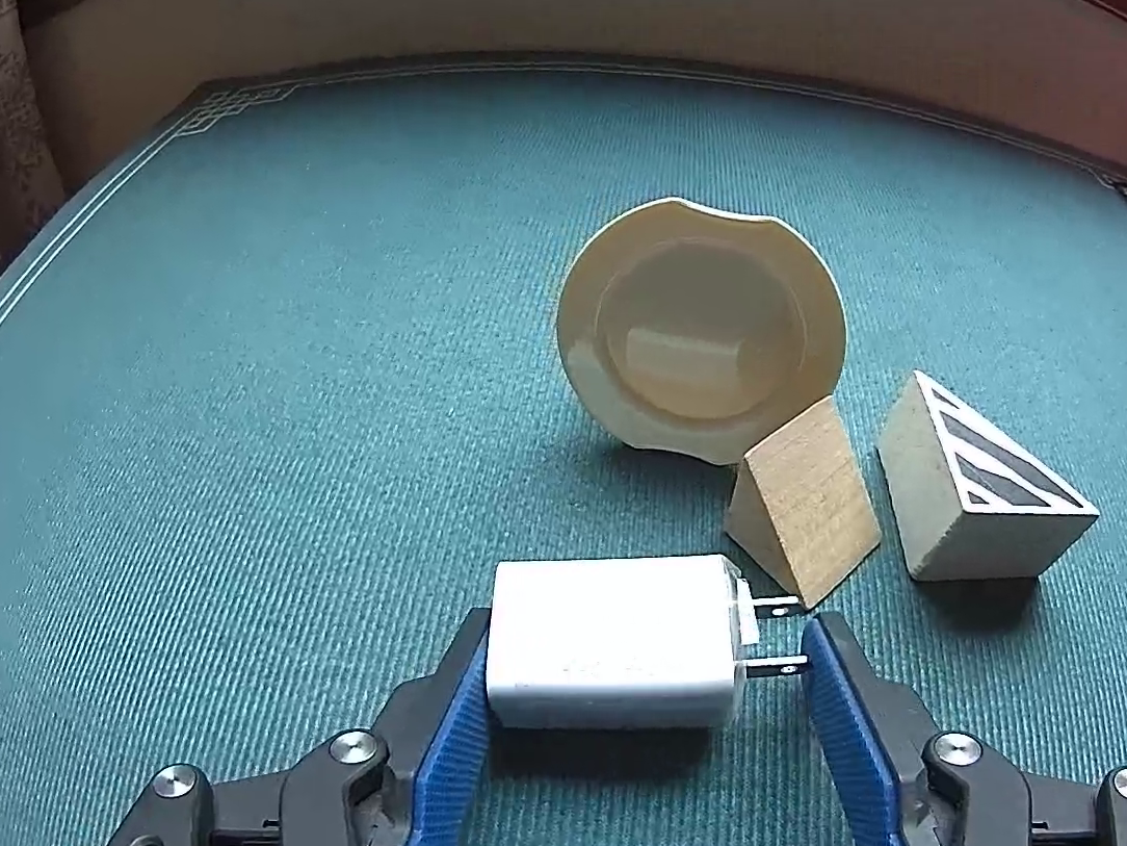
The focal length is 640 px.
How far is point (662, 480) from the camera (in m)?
0.157
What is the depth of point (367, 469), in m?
0.152
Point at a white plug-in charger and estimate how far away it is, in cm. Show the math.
Location: (590, 640)
Edges: (488, 648), (758, 639)
Size in pixels = √((758 − 488)² + (648 − 639)²) = 270 px
True size ≈ 4.7 cm
Depth = focal length × true size / size in pixels = 640 × 4.7 / 270 = 11.1 cm
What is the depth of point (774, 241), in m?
0.129
